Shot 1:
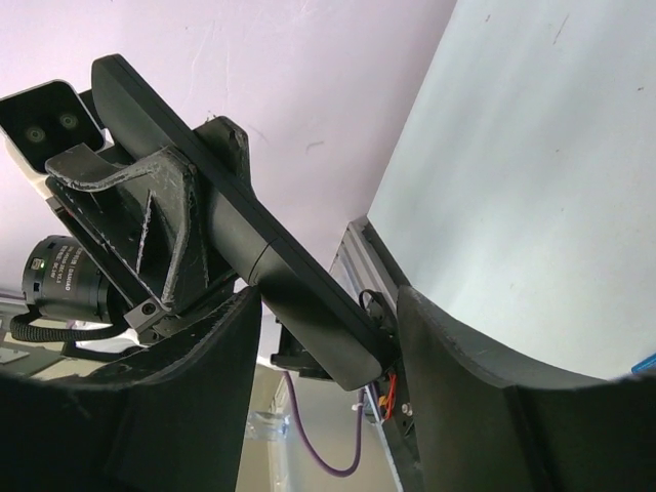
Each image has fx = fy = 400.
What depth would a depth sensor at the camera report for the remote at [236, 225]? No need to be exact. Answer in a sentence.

The range from the camera to the remote at [236, 225] is 139 mm.

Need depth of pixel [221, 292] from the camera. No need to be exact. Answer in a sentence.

As far as I can tell, pixel [221, 292] is 203 mm from the camera.

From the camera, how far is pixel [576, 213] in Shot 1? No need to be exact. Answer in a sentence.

Pixel [576, 213] in Shot 1 lies at roughly 317 mm from the camera.

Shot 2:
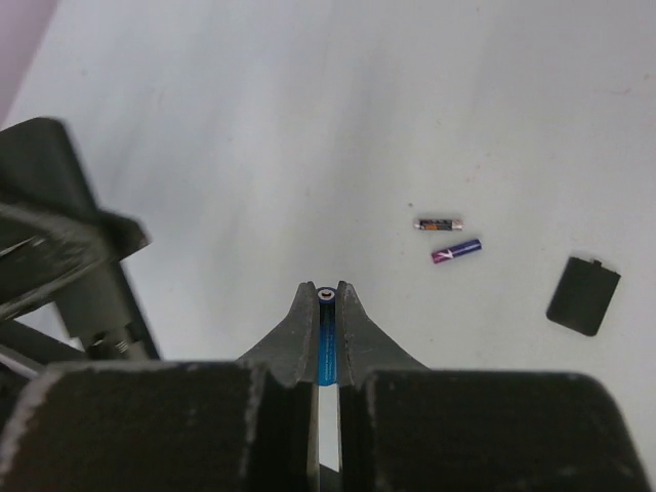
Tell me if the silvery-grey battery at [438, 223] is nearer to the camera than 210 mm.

no

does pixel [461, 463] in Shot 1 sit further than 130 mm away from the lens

no

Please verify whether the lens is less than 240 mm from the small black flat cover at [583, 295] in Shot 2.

no

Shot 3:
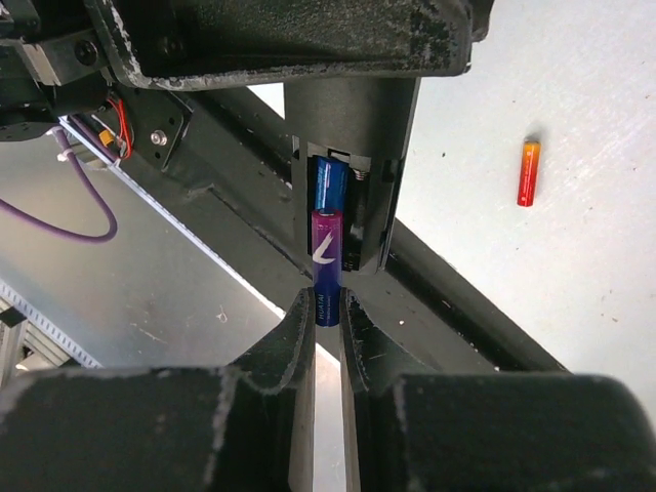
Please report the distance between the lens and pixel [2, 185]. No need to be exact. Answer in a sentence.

As far as I can tell, pixel [2, 185] is 502 mm from the camera.

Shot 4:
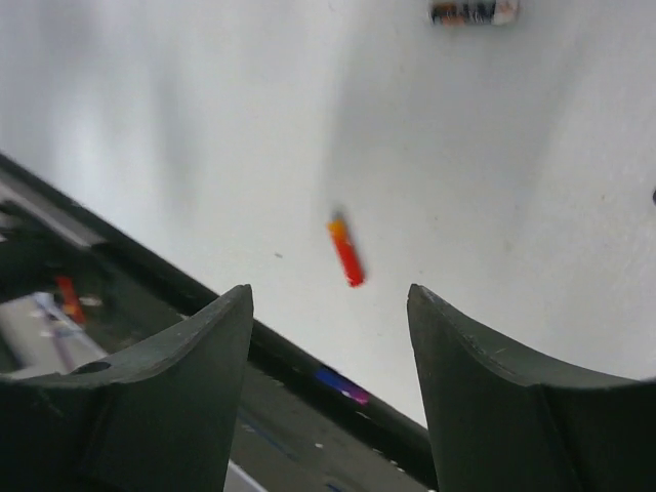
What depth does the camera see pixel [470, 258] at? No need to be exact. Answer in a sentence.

Pixel [470, 258] sits 219 mm from the camera.

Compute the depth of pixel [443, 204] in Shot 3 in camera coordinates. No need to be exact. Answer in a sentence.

The camera sees pixel [443, 204] in Shot 3 at a depth of 305 mm.

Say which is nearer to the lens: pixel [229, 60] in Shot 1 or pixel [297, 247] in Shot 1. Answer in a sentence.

Of pixel [297, 247] in Shot 1 and pixel [229, 60] in Shot 1, the one nearer the lens is pixel [297, 247] in Shot 1.

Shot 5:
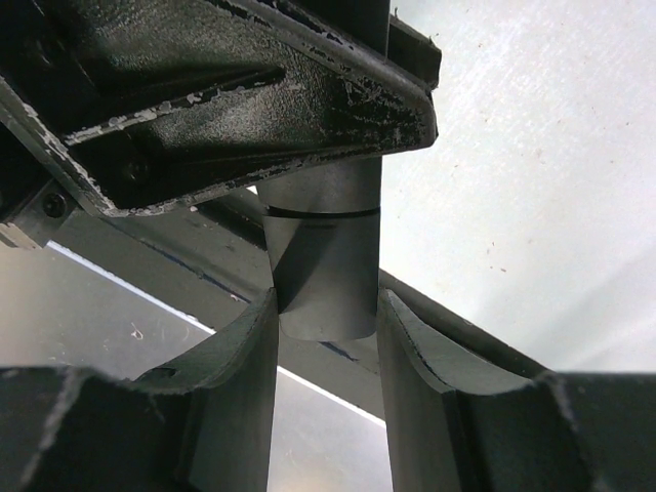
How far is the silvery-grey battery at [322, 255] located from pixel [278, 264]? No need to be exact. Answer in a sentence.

The silvery-grey battery at [322, 255] and pixel [278, 264] are 17 mm apart.

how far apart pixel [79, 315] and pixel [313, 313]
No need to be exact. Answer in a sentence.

From pixel [79, 315] to pixel [313, 313] it is 401 mm.

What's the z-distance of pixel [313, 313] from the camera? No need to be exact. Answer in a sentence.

The distance between the lens and pixel [313, 313] is 143 mm.

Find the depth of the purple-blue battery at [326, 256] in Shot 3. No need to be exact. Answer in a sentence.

Relative to the camera, the purple-blue battery at [326, 256] in Shot 3 sits at a depth of 136 mm.

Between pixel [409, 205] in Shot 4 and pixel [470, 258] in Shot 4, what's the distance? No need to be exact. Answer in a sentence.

The straight-line distance between pixel [409, 205] in Shot 4 and pixel [470, 258] in Shot 4 is 45 mm.

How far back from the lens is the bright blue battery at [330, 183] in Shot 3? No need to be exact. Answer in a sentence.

The bright blue battery at [330, 183] in Shot 3 is at a depth of 131 mm.

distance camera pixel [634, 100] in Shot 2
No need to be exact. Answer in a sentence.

Pixel [634, 100] in Shot 2 lies at roughly 346 mm from the camera.

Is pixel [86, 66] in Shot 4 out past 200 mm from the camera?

yes

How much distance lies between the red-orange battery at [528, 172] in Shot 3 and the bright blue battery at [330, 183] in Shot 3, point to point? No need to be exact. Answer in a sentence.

distance from the red-orange battery at [528, 172] in Shot 3 to the bright blue battery at [330, 183] in Shot 3 is roughly 189 mm

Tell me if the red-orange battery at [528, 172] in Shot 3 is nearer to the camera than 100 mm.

no

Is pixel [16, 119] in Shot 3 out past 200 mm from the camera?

yes

